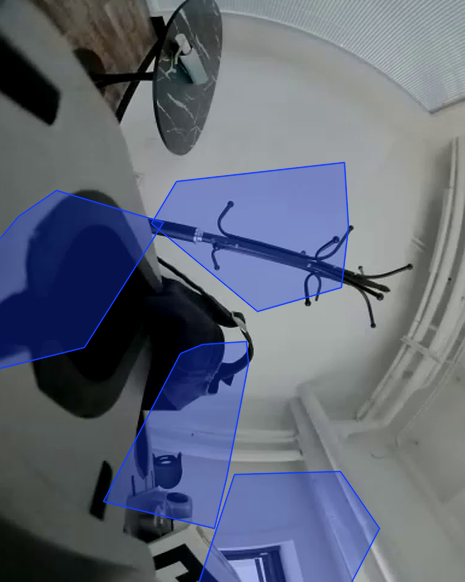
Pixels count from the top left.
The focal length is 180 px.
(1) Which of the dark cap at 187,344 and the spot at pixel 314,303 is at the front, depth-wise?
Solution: dark cap at 187,344
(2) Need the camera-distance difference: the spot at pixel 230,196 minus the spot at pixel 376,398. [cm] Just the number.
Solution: -23.7
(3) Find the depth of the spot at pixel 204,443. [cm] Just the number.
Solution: 113.7
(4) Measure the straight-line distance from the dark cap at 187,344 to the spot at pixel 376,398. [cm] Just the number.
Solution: 219.1
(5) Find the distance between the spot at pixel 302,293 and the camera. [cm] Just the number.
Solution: 128.1
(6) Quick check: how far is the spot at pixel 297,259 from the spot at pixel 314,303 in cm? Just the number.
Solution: 87.5
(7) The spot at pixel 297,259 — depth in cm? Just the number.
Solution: 56.2
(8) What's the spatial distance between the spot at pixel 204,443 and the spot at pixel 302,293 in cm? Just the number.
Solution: 136.7
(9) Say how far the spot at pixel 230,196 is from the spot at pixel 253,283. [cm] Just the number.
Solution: 59.5
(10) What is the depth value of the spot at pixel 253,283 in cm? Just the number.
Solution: 124.9
